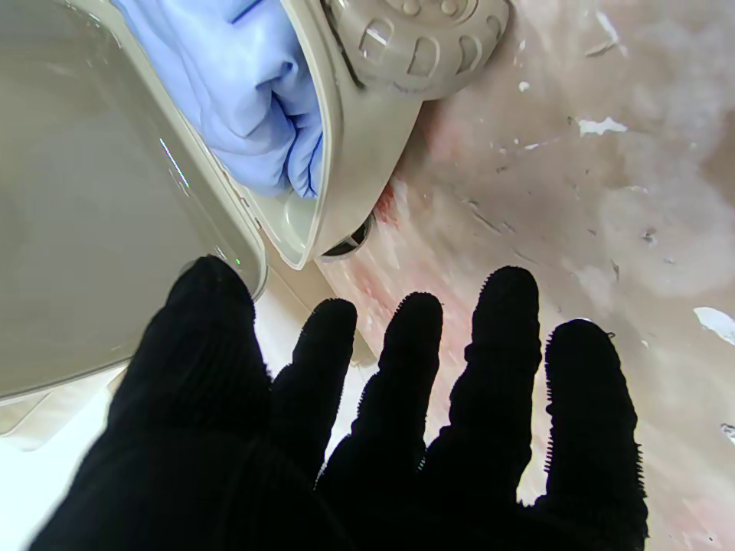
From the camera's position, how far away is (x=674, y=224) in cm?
13.1

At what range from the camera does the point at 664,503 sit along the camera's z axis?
191mm

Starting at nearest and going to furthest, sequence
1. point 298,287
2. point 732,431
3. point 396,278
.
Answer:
point 732,431, point 396,278, point 298,287

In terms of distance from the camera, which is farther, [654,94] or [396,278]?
[396,278]

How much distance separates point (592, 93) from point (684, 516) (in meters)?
0.178

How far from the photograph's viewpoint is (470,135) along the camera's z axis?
0.178m

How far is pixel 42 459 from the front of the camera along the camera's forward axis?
385mm

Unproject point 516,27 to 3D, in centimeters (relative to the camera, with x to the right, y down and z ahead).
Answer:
(4.6, -7.9, 13.8)

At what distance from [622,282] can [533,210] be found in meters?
0.040

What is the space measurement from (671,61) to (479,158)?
0.076m

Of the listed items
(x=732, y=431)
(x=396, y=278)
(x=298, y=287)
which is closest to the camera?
(x=732, y=431)

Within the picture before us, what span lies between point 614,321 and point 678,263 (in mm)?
37

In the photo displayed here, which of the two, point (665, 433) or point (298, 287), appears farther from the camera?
point (298, 287)

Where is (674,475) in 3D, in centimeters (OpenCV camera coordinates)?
(12.3, 8.1, 17.9)

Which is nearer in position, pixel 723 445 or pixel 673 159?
pixel 673 159

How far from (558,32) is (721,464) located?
0.158 m

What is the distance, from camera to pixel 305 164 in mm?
207

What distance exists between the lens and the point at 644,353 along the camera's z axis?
16.2cm

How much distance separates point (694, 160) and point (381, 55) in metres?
0.087

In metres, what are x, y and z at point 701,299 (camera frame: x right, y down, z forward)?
(0.099, 0.007, 0.135)

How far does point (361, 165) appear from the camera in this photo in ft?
0.539

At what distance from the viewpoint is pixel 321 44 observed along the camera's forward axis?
0.112 m

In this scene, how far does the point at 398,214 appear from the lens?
0.841 ft
